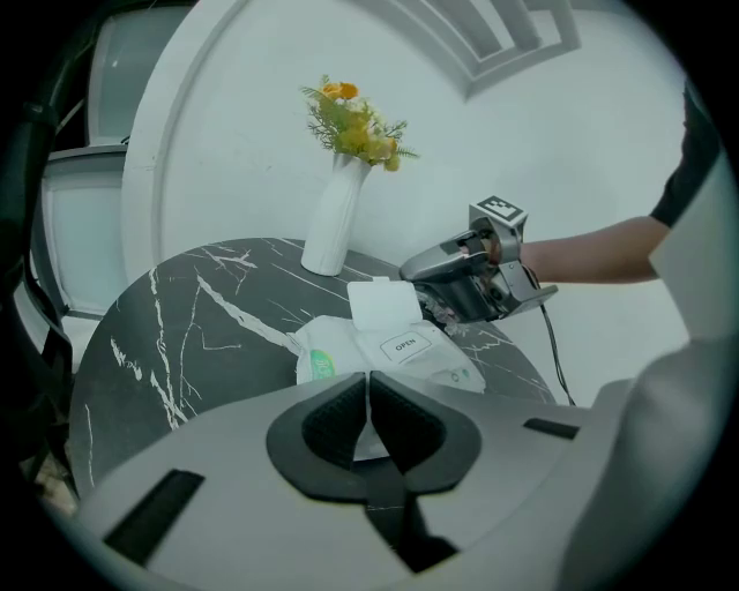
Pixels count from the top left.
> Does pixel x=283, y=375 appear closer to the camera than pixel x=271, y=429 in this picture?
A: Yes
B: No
B
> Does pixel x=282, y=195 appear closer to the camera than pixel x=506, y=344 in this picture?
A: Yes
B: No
B
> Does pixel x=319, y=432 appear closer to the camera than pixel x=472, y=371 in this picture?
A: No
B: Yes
B
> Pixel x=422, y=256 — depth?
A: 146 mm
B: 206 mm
B
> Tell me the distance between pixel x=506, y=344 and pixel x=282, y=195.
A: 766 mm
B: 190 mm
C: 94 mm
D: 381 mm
A
